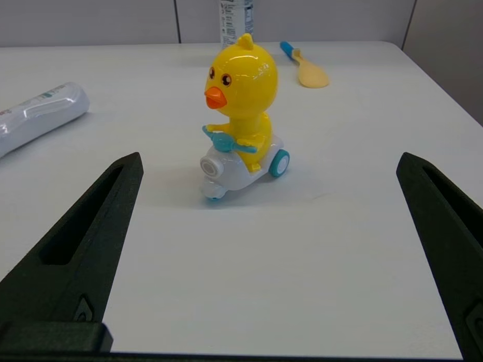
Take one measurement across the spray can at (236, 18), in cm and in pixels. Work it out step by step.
Actual span ~ 4.6 cm
Edges: (219, 18), (252, 18)
Span in pixels = 252 - 219 = 33 px
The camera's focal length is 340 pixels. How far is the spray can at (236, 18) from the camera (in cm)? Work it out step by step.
Depth = focal length * actual span / span in pixels = 340 * 4.6 / 33 = 47.4 cm
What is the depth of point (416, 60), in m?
0.59
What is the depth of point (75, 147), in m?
0.35
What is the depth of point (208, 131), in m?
0.26
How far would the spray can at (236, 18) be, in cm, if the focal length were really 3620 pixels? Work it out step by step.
Depth = focal length * actual span / span in pixels = 3620 * 4.6 / 33 = 504.6 cm
